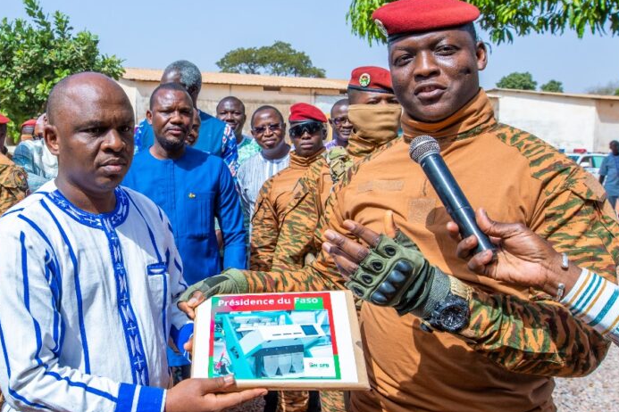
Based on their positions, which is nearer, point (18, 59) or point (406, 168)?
point (406, 168)

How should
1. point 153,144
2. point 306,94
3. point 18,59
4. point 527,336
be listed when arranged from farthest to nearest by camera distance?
1. point 306,94
2. point 18,59
3. point 153,144
4. point 527,336

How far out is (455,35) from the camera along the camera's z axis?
81.4 inches

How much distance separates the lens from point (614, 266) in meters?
1.83

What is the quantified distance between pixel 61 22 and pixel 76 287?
13.6 m

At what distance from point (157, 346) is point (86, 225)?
50 cm

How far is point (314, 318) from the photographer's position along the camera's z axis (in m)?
1.98

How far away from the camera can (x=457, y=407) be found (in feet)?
6.60

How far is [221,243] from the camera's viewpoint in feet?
16.0

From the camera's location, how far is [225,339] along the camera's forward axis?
6.25ft

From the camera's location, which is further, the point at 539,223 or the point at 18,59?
the point at 18,59

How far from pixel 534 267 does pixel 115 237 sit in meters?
1.36

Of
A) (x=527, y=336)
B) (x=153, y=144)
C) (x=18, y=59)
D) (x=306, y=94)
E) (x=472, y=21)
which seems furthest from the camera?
(x=306, y=94)

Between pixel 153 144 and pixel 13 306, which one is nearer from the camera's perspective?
pixel 13 306

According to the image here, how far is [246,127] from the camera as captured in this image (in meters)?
29.4

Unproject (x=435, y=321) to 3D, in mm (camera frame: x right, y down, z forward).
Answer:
(357, 328, 1706)

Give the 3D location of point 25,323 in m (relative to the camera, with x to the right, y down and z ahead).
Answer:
(-0.84, 0.35, 1.78)

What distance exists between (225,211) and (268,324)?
2449 millimetres

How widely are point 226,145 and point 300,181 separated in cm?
167

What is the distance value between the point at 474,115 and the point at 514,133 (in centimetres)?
15

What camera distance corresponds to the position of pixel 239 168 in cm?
626

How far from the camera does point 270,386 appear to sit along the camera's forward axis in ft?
5.77

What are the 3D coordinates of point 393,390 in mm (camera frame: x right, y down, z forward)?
(299, 657, 2145)
